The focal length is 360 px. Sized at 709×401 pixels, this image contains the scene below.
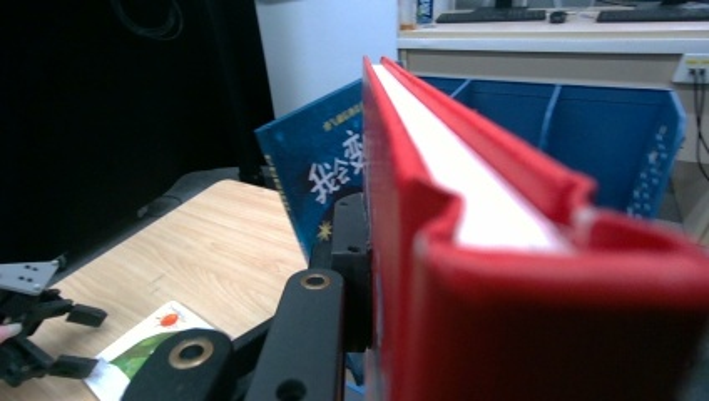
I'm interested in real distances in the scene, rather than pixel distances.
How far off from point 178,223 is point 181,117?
4.103ft

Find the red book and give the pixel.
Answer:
(502,276)

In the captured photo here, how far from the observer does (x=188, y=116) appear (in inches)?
69.64

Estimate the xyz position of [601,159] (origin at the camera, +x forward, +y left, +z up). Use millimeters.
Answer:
(348, -239, 39)

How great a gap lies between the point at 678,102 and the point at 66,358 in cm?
63.1

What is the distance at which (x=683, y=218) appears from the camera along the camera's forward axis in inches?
59.10

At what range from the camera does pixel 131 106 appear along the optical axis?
5.002ft

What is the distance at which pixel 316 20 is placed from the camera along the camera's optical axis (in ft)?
5.311

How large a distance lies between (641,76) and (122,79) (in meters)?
1.899

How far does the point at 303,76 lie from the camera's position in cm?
180.3

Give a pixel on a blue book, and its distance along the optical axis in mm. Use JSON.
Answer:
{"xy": [313, 179], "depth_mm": 295}

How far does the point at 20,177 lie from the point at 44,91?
0.312 metres

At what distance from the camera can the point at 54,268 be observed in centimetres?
43.0

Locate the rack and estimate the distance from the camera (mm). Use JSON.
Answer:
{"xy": [586, 142], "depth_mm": 348}

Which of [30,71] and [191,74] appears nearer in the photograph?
[30,71]

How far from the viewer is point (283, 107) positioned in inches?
78.07

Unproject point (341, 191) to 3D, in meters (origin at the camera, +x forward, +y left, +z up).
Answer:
(0.324, 0.010, 0.008)

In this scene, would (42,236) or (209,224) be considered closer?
(209,224)

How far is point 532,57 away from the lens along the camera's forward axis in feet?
4.276

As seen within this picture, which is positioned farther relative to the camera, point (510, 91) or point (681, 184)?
point (681, 184)
